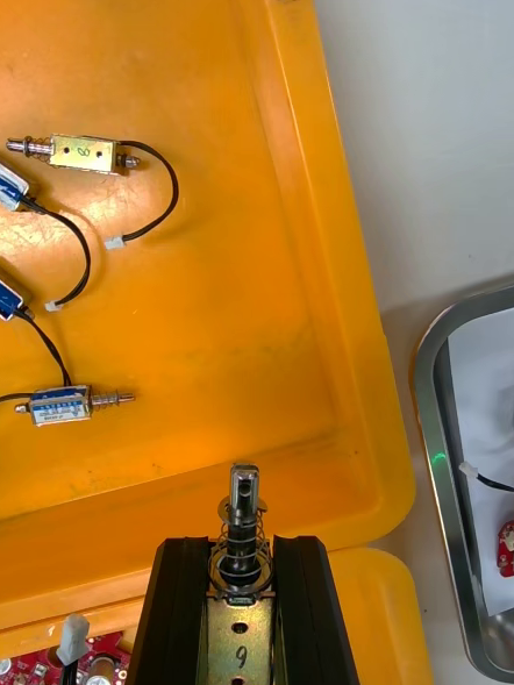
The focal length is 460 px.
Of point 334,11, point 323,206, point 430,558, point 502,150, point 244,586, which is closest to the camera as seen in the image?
point 244,586

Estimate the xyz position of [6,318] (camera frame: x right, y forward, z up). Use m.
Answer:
(-0.126, 0.224, 0.012)

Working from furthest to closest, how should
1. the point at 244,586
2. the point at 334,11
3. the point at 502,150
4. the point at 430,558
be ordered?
the point at 430,558 > the point at 502,150 > the point at 334,11 > the point at 244,586

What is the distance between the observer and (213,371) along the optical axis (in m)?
0.251

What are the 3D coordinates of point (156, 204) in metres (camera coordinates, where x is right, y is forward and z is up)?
(-0.050, 0.224, 0.069)

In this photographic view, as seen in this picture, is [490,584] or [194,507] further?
[490,584]

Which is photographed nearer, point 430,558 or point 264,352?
point 264,352

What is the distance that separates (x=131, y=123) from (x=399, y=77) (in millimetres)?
129

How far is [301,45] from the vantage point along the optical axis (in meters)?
0.148

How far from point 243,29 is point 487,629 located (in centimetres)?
37.3

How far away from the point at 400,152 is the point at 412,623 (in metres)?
0.230

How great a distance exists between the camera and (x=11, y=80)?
0.205 metres

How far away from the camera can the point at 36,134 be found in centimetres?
21.2

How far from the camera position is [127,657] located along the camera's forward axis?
0.989 feet

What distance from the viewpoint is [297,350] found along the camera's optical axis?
0.250 meters

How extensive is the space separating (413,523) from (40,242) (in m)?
0.272

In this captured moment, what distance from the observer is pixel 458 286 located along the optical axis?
0.803 feet

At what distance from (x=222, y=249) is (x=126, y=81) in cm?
8.9

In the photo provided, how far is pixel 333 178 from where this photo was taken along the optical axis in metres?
0.162

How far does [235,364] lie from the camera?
0.251 metres

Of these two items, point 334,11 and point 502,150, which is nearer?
point 334,11

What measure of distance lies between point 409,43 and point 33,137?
18.3 cm

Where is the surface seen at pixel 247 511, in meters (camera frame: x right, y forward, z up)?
(-0.002, 0.096, -0.035)
